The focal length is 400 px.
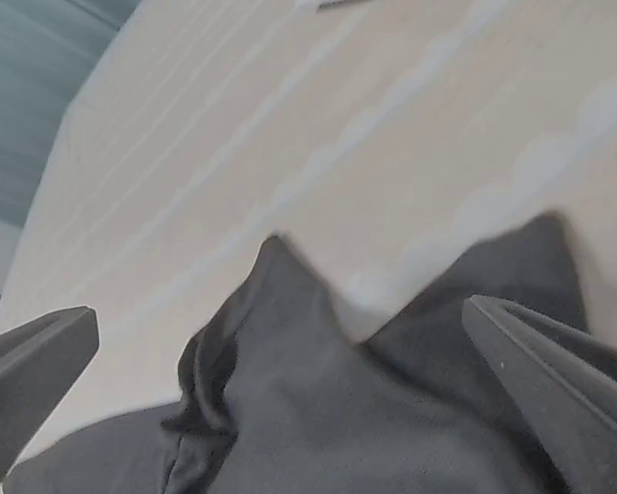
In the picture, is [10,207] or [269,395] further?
[10,207]

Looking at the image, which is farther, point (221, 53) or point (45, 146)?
point (45, 146)

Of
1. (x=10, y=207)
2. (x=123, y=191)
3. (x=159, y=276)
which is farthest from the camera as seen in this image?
(x=10, y=207)

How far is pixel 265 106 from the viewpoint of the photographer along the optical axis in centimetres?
27.2

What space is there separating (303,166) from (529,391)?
17.4cm

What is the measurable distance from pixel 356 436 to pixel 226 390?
80mm

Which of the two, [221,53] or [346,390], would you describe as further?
[221,53]

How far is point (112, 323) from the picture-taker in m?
0.356

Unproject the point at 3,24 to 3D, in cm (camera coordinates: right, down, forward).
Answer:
(-118.2, -76.7, 110.3)

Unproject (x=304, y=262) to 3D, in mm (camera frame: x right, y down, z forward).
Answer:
(-2, 8, 206)

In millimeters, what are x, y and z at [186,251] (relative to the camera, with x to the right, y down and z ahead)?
(-89, 6, 293)

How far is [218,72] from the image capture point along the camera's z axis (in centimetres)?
35.6

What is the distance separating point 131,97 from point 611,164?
655 mm

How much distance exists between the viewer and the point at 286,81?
261 millimetres

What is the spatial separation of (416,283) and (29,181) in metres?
2.365

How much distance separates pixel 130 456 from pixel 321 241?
0.651 feet

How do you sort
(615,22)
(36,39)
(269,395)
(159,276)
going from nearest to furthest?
1. (615,22)
2. (269,395)
3. (159,276)
4. (36,39)

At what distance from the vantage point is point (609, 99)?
0.116 meters

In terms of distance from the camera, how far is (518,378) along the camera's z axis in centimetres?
7.9

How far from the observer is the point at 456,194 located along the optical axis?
15.6 cm

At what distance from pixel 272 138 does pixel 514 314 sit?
0.201m

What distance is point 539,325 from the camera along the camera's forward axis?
0.265 feet

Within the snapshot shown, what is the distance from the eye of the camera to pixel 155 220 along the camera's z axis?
356 mm
